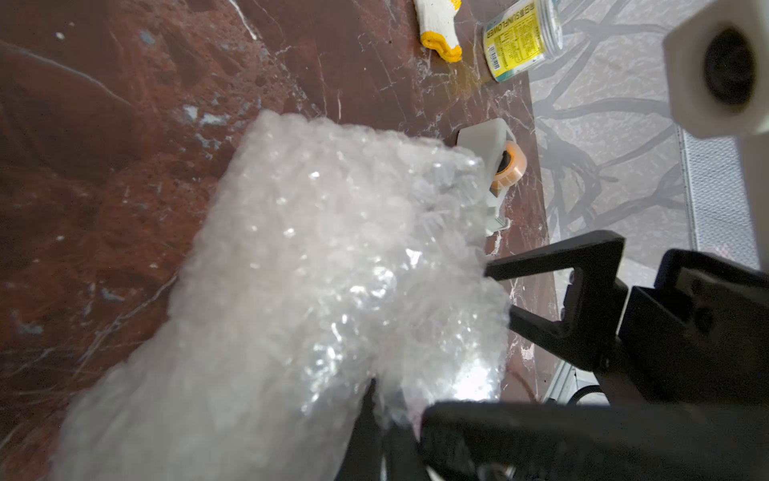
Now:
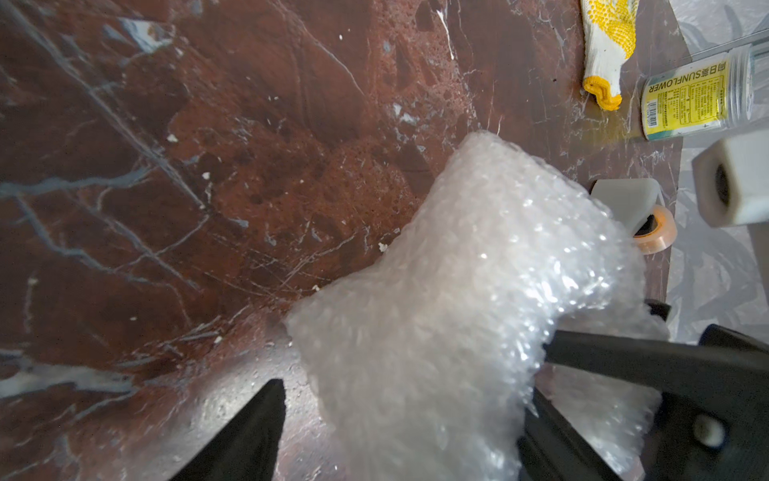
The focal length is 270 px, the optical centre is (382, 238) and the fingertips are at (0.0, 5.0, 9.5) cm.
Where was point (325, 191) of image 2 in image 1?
[109, 238]
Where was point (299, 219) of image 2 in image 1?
[75, 285]
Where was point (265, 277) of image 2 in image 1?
[38, 377]
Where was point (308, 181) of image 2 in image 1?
[71, 235]
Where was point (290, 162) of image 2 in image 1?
[27, 219]
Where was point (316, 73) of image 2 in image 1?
[31, 91]
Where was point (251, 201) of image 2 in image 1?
out of view
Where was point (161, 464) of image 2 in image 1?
out of view
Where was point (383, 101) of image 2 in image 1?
[165, 107]
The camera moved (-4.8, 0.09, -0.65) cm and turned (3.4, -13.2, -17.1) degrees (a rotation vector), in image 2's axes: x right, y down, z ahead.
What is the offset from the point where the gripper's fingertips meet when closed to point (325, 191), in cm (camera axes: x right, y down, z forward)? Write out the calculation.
Match in image 1: (109, 238)
Lens distortion: small
With the camera's turn undone = (109, 238) rotated by (-3.4, 13.2, 17.1) degrees = (220, 194)
Parallax in x = 220 - 325 = -105 px
Pixels from centre = 220 - 382 = -162 px
Depth = (focal length * move right - pixels from centre * move ahead) / parallax = (270 * (-4.8) - (-162) * (-0.65)) / (-105) = (-1296 - 105.3) / (-105) = -1401.3 / (-105) = 13.3 cm
Right of the camera = (x - centre x) * depth / focal length = (325 - 382) * 13.3 / 270 = -2.8 cm
Down from the camera = (y - centre y) * depth / focal length = (191 - 238) * 13.3 / 270 = -2.3 cm
Offset = (right, down, depth) - fingertips = (-2.8, -2.3, 13.3) - (0.0, 5.0, 9.5) = (-2.8, -7.3, 3.8) cm
Would the fingertips close on that exact spot? no
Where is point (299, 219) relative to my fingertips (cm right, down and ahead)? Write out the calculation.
Match in image 1: (75, 285)
Lens distortion: small
With the camera's turn undone = (75, 285) rotated by (-3.4, 13.2, 17.1) degrees = (187, 224)
Parallax in x = 187 - 299 = -112 px
Pixels from centre = 187 - 382 = -195 px
Depth = (focal length * move right - pixels from centre * move ahead) / parallax = (270 * (-4.8) - (-195) * (-0.65)) / (-112) = (-1296 - 126.75) / (-112) = -1422.75 / (-112) = 12.7 cm
Right of the camera = (x - centre x) * depth / focal length = (299 - 382) * 12.7 / 270 = -3.9 cm
Down from the camera = (y - centre y) * depth / focal length = (219 - 238) * 12.7 / 270 = -0.9 cm
Offset = (right, down, depth) - fingertips = (-3.9, -0.9, 12.7) - (0.0, 5.0, 9.5) = (-3.9, -5.9, 3.2) cm
Would the fingertips close on that exact spot? no
